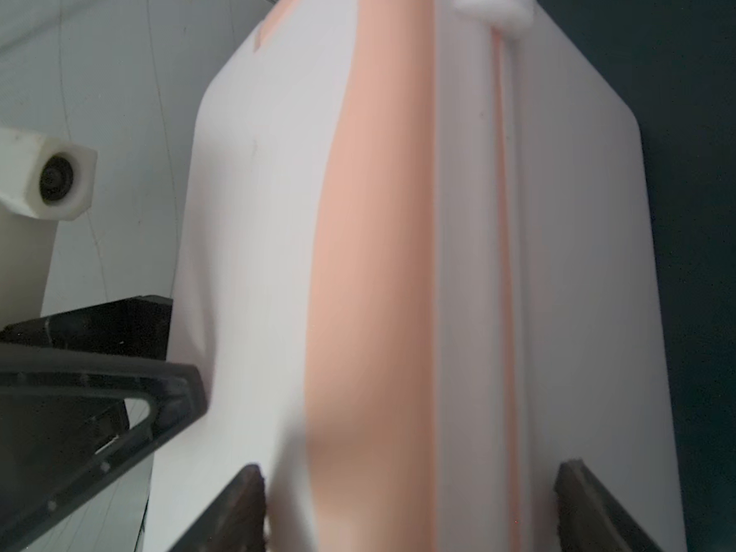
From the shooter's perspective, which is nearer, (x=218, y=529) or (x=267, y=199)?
(x=218, y=529)

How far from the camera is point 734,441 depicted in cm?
15.0

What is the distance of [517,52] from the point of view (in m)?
0.10

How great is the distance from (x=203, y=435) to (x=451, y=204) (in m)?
0.11

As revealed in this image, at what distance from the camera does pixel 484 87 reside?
0.09 metres

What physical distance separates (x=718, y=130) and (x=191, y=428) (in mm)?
236

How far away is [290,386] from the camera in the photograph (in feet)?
0.33

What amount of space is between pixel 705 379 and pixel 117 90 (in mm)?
604

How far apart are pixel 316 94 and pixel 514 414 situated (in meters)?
0.08

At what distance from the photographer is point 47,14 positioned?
45.9cm

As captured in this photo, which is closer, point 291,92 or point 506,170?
point 506,170

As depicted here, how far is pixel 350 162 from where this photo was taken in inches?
3.37

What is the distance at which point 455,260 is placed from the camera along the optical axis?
7.9 centimetres

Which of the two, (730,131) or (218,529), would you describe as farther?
(730,131)

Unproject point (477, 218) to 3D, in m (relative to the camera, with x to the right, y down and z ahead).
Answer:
(0.022, -0.011, 0.081)

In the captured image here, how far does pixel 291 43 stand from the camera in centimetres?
12.6

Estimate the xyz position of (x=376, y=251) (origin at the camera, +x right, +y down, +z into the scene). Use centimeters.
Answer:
(0.2, -0.4, 8.0)
